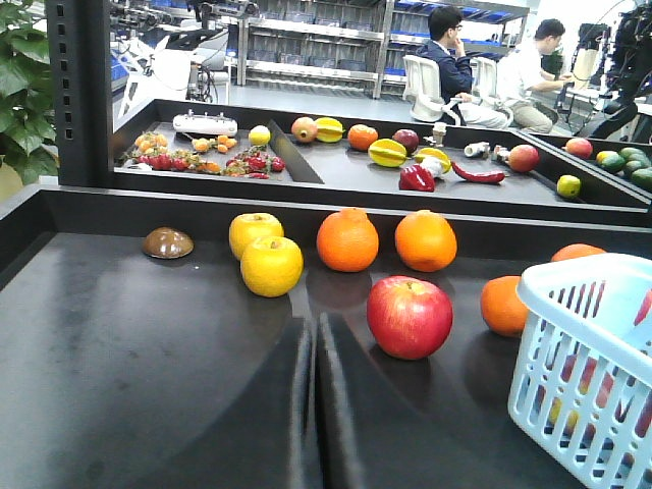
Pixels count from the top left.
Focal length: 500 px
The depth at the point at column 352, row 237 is 740 millimeters.
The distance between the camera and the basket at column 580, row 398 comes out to 426 millimeters.
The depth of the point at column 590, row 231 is 888 millimeters.
